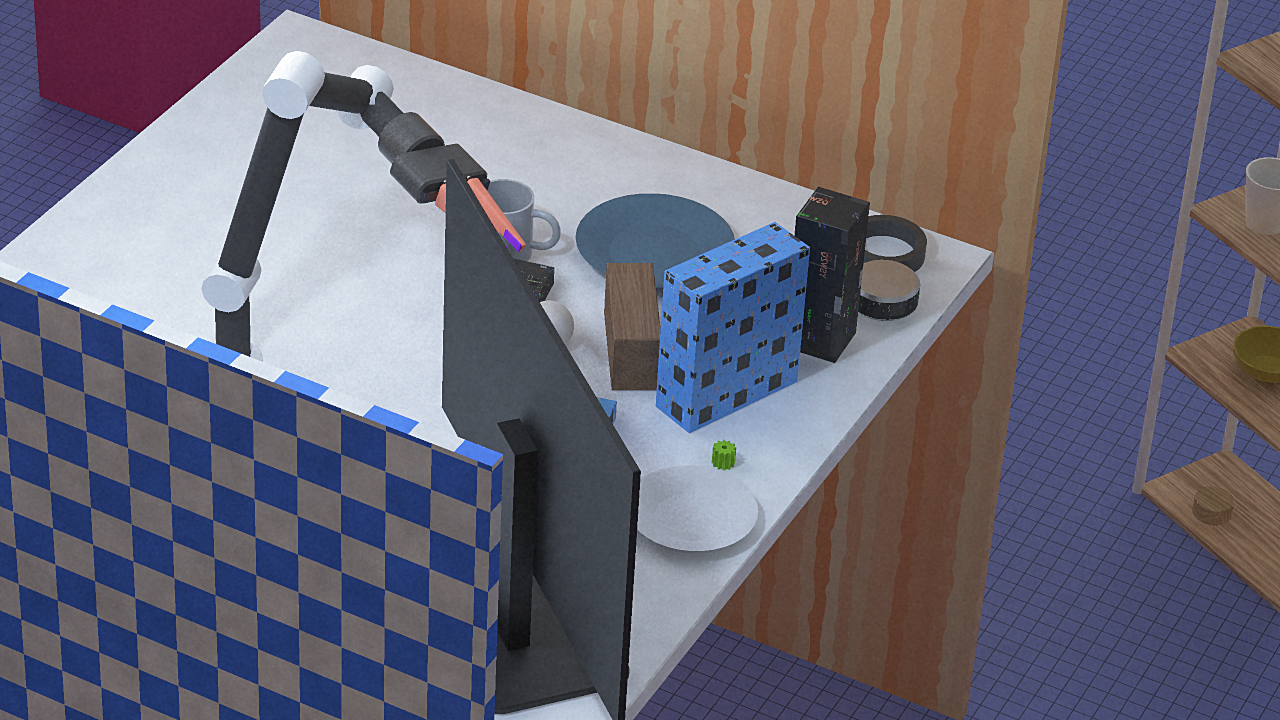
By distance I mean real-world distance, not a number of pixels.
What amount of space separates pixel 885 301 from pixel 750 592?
91.6 cm

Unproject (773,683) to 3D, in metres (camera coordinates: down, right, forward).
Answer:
(0.458, 0.189, 5.158)

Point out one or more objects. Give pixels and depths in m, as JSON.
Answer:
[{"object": "box", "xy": [731, 326], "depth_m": 4.146}, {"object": "can", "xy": [888, 290], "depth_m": 4.380}]

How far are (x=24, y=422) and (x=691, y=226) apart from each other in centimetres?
120.1

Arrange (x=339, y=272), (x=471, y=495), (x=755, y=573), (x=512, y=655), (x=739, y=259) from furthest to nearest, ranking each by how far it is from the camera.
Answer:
1. (x=755, y=573)
2. (x=339, y=272)
3. (x=739, y=259)
4. (x=512, y=655)
5. (x=471, y=495)

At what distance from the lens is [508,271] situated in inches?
145.87

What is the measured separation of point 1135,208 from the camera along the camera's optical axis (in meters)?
6.12

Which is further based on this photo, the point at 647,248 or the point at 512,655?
the point at 647,248

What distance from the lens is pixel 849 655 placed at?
202.83 inches

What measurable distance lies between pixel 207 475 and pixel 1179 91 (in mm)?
3317

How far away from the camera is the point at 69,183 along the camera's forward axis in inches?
237.42

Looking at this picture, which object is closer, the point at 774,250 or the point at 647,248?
the point at 774,250

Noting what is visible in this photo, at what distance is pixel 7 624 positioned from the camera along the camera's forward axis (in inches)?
146.37

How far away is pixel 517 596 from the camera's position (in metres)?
3.84

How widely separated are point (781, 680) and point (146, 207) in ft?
4.03

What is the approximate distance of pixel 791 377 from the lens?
427.4 centimetres

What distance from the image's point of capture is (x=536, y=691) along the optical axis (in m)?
3.83

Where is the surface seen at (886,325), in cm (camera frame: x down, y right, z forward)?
(-4.1, 29.6, 438.3)
